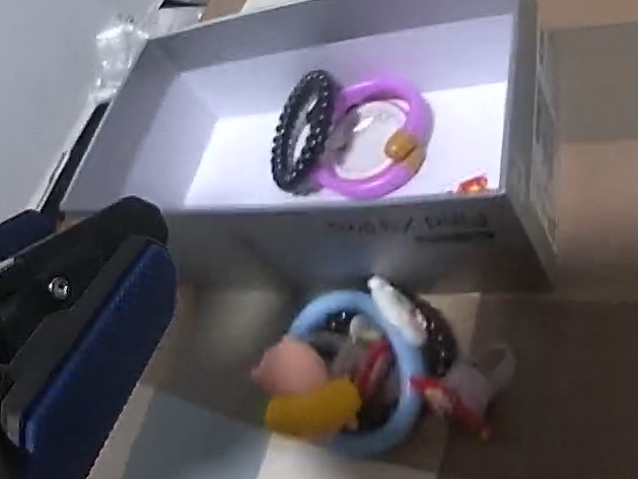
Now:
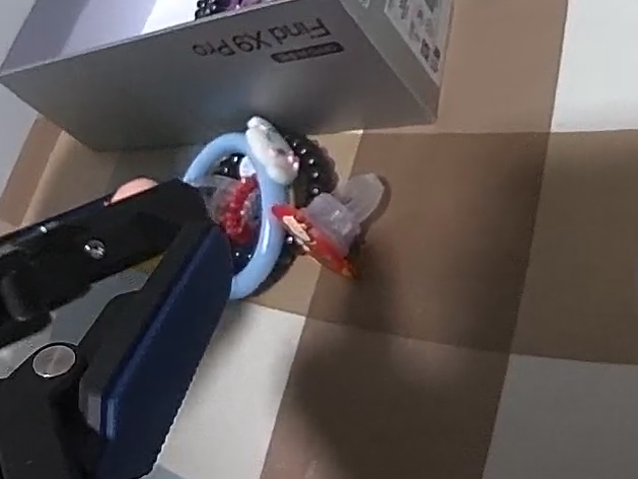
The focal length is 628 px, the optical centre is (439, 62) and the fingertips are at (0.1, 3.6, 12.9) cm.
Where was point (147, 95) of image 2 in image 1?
[264, 252]
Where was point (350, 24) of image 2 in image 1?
[513, 221]
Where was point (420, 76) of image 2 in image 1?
[549, 252]
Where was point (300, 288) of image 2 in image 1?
[433, 446]
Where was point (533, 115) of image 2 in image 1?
out of view
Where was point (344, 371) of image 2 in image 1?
out of view
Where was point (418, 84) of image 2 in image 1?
[549, 261]
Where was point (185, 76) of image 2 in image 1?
[310, 242]
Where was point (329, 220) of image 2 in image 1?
[471, 390]
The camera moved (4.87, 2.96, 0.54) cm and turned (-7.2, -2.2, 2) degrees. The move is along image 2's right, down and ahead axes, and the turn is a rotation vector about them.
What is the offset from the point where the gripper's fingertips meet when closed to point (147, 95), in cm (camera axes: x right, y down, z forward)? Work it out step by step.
Match in image 1: (264, 252)
Lens distortion: too large to triangulate
Depth ≈ 20.4 cm
Right of the camera ≈ -10.3 cm
Down from the camera ≈ 1.2 cm
Offset = (right, down, depth) - fingertips = (-10.3, 1.2, 20.4) - (0.1, 3.6, 12.9) = (-10.4, -2.4, 7.5) cm
Between the fingers? no
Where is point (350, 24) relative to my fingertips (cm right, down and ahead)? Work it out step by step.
Match in image 1: (513, 221)
Lens distortion: small
Without the rotation = (513, 221) rotated by (7.2, 2.2, -2) degrees = (540, 137)
Disparity in x = 540 - 350 = 190 px
Pixels from centre = 540 - 439 = 101 px
Depth = (focal length × move right - pixels from centre × move ahead) / disparity = (628 × 4.87 - 101 × 0.54) / 190 = (3058.36 - 54.54) / 190 = 3003.82 / 190 = 15.8 cm
Right of the camera = (x - centre x) × depth / focal length = (350 - 439) × 15.8 / 628 = -2.2 cm
Down from the camera = (y - centre y) × depth / focal length = (24 - 62) × 15.8 / 628 = -1.0 cm
Offset = (right, down, depth) - fingertips = (-2.2, -1.0, 15.8) - (0.1, 3.6, 12.9) = (-2.3, -4.6, 2.9) cm
Between the fingers? no
